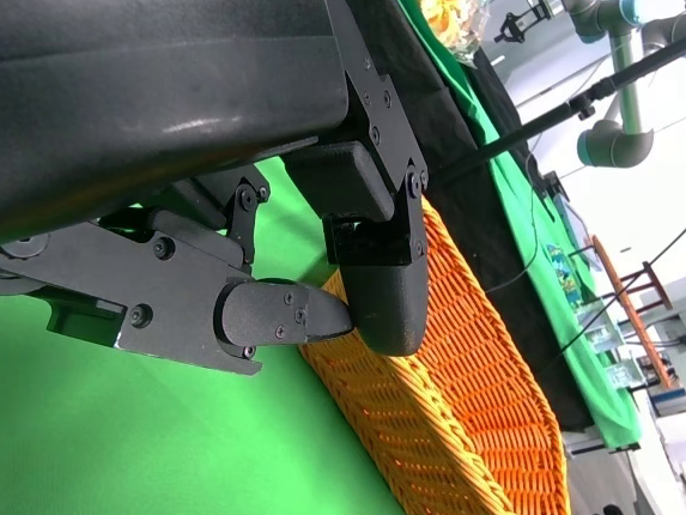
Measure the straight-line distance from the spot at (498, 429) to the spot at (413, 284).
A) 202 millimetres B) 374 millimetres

B) 374 millimetres

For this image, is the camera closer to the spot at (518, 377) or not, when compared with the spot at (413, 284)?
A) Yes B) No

B) No

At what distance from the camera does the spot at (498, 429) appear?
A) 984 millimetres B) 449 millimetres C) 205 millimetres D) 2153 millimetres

B) 449 millimetres

